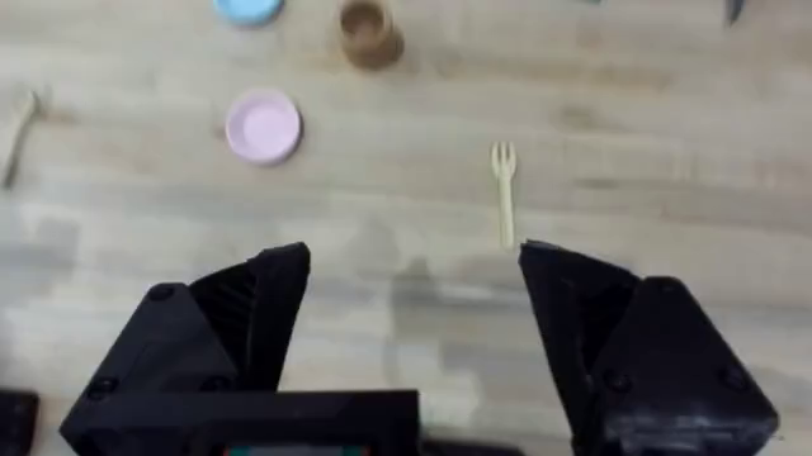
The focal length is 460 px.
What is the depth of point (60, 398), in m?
0.475
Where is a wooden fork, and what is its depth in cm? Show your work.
Pixel: (503, 151)
Edges: (504, 142), (504, 247)
Apparent size = 247 − 142 = 105 px
True size ≈ 11.2 cm
Distance from the camera = focal length × true size / apparent size = 460 × 11.2 / 105 = 49.1 cm
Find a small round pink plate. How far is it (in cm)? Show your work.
Pixel: (263, 124)
Edges: (226, 127), (301, 127)
Apparent size = 301 − 226 = 75 px
True size ≈ 8.0 cm
Distance from the camera = focal length × true size / apparent size = 460 × 8.0 / 75 = 49.1 cm
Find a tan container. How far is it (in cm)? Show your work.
Pixel: (371, 33)
Edges: (343, 45), (391, 21)
Apparent size = √((391 − 343)² + (45 − 21)²) = 54 px
True size ≈ 5.3 cm
Distance from the camera = focal length × true size / apparent size = 460 × 5.3 / 54 = 45.1 cm
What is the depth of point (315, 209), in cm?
49.0
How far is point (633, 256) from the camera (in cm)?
47.5
